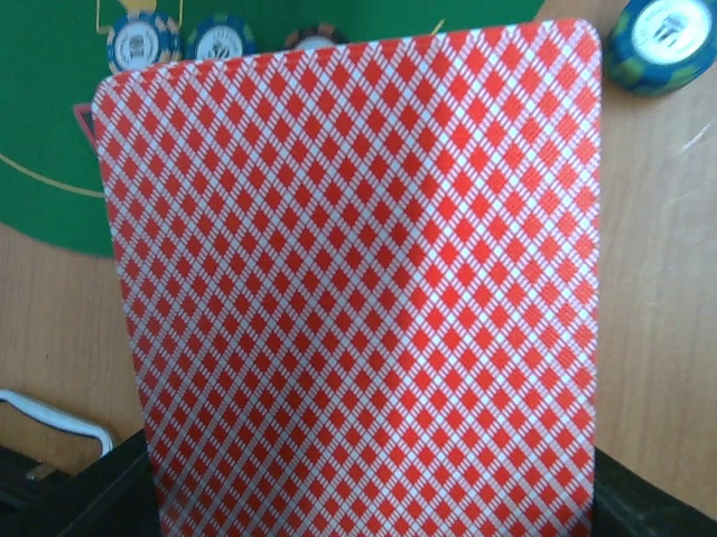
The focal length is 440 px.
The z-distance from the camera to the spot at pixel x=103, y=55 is 9.9 in.
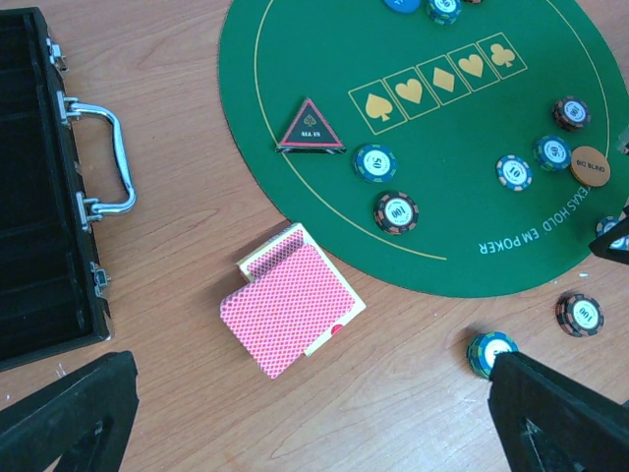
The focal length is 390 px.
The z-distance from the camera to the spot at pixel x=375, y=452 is 12.2 in.
